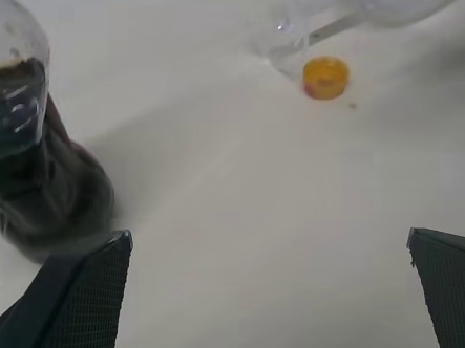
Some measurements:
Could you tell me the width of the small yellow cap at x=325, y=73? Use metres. About 0.028 meters.
